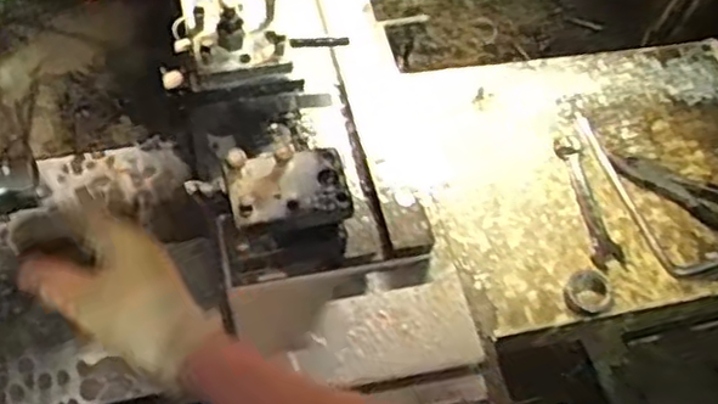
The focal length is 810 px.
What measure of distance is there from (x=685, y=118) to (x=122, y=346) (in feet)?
2.276

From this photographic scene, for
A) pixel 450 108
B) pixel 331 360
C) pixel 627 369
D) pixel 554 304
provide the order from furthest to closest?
pixel 627 369 → pixel 450 108 → pixel 554 304 → pixel 331 360

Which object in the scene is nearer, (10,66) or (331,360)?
(331,360)

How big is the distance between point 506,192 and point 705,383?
1.254ft

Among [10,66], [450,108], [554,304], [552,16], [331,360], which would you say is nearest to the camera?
[331,360]

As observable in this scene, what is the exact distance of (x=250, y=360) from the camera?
0.486m

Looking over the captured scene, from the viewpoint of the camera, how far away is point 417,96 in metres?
0.882

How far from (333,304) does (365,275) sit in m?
0.037

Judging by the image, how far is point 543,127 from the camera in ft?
2.884

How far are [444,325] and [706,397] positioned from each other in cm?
48.1

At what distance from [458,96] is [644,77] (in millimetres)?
241

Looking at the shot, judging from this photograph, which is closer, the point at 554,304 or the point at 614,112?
the point at 554,304

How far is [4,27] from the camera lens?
1.169m

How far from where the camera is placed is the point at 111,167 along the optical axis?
2.744 ft

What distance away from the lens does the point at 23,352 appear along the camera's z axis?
0.739m

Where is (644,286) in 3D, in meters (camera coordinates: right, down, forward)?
(0.279, 0.083, 0.796)

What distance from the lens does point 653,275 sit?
80.3 centimetres

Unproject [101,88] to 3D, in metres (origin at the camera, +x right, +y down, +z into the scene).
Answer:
(-0.359, -0.158, 1.115)

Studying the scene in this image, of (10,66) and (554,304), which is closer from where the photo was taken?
(554,304)

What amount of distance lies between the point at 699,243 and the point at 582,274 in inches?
5.21

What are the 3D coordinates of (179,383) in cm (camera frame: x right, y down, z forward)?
(-10.9, 11.0, 48.4)

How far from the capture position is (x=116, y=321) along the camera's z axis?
1.569ft

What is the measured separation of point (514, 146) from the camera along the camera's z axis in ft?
2.818
